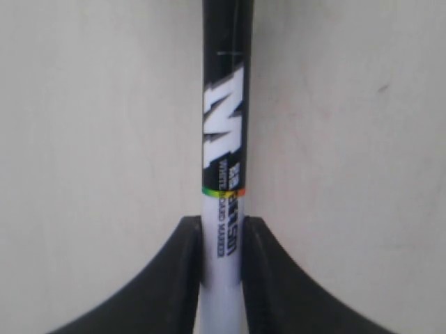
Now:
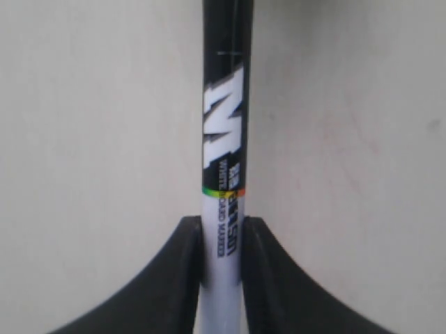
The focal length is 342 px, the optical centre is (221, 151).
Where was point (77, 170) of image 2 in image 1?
[24, 140]
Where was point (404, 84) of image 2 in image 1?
[357, 46]
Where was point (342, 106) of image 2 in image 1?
[296, 70]
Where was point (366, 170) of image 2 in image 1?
[319, 136]
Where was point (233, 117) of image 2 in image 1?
moved
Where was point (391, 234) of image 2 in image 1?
[342, 201]
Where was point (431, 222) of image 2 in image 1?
[379, 187]
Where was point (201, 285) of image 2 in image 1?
moved
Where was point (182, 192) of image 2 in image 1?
[135, 162]
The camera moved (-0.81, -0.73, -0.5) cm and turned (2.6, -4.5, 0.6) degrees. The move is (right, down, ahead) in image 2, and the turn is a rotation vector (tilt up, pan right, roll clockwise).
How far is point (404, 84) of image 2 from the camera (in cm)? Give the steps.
Same point in image 1: (357, 46)
Lens distortion: small
Without the rotation = (357, 46) rotated by (-2.6, 4.5, -0.6) degrees = (386, 58)
Parallax in y = 58 - 84 = -26 px
Pixels from centre = 58 - 151 = -93 px
Depth = (focal length * move down - pixels from centre * move ahead) / parallax = (342 * (-0.73) - (-93) * (-0.5)) / (-26) = (-249.66 - 46.5) / (-26) = -296.16 / (-26) = 11.4 cm
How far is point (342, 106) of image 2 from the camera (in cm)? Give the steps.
Same point in image 1: (296, 70)
Lens distortion: small
Without the rotation = (296, 70) rotated by (-2.6, 4.5, -0.6) degrees = (323, 84)
Parallax in y = 84 - 106 = -22 px
Pixels from centre = 84 - 151 = -67 px
Depth = (focal length * move down - pixels from centre * move ahead) / parallax = (342 * (-0.73) - (-67) * (-0.5)) / (-22) = (-249.66 - 33.5) / (-22) = -283.16 / (-22) = 12.9 cm
